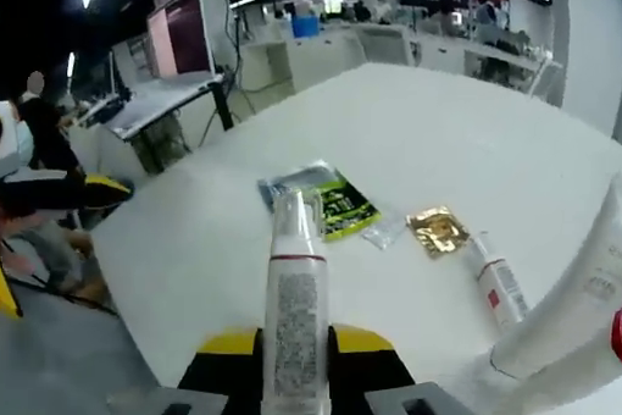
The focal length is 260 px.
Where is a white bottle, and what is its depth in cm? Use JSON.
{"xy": [296, 289], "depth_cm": 10.9}
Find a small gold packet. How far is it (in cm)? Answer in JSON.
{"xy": [438, 231], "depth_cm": 26.5}
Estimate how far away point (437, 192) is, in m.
0.312
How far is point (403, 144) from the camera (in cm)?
41.3
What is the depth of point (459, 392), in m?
0.140
